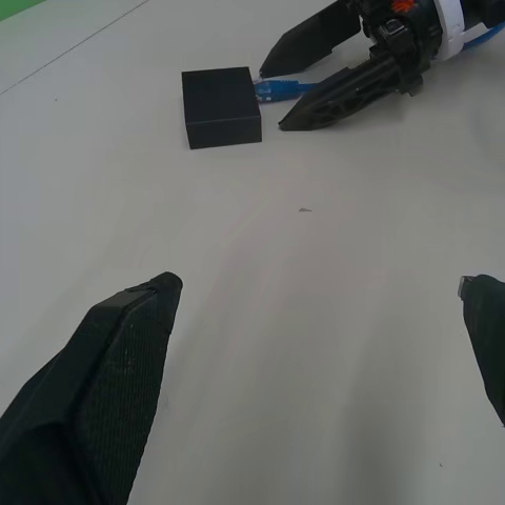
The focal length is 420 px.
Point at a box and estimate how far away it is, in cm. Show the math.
Position in the image: (221, 104)
Opposite edges: (184, 111), (257, 103)
Apparent span = √((257 - 184)² + (111 - 103)²) = 73 px
Physical span ≈ 4.6 cm
Distance from the camera = focal length × physical span / apparent span = 420 × 4.6 / 73 = 26.5 cm
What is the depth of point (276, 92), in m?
0.284
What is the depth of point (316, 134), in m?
0.268
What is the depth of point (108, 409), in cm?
6.6
